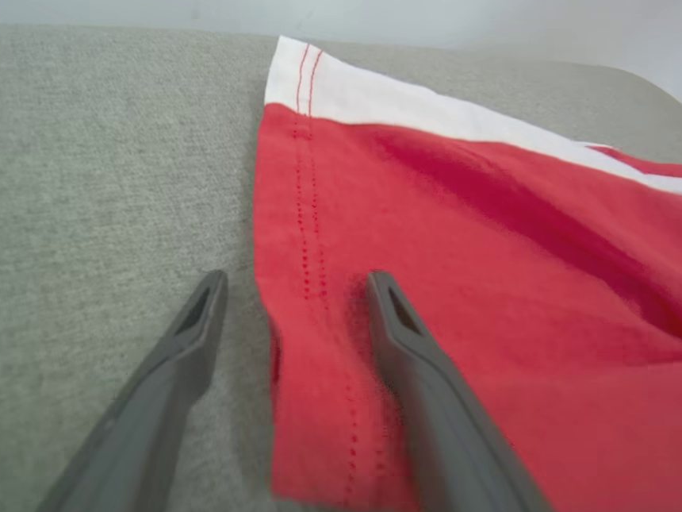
### The surface at (482, 32) to the surface at (202, 13), how far?
a) 18.5 centimeters b) 25.9 centimeters c) 36.3 centimeters
c) 36.3 centimeters

### The surface at (440, 10) to the surface at (35, 13), how far?
a) 21.4 centimeters b) 39.4 centimeters c) 11.7 centimeters
b) 39.4 centimeters

### The surface at (584, 47) to the surface at (488, 41), how far?
a) 46.0 centimeters b) 22.9 centimeters
b) 22.9 centimeters

### What's the z-distance of the surface at (584, 47) from the camera?
a) 32.1 centimeters b) 63.8 centimeters
b) 63.8 centimeters

### Next: the surface at (592, 33) or the surface at (440, 10), which is closer to the camera?
a) the surface at (592, 33) b) the surface at (440, 10)
b) the surface at (440, 10)

### distance camera the surface at (202, 13)
a) 13.7 centimeters b) 2.9 centimeters c) 29.8 centimeters d) 6.3 centimeters
c) 29.8 centimeters

